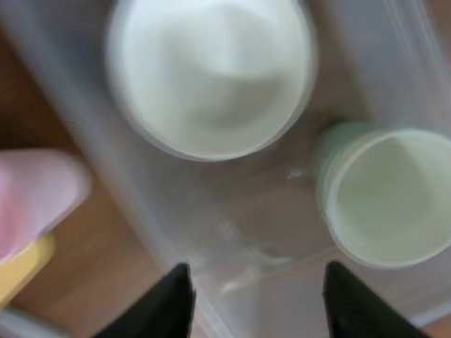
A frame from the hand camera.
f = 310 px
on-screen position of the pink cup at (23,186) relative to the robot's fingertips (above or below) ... above
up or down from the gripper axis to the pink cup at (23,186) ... down
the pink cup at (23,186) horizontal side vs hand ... left
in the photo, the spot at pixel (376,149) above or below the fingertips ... above
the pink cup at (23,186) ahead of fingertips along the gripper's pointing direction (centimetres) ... 10.4
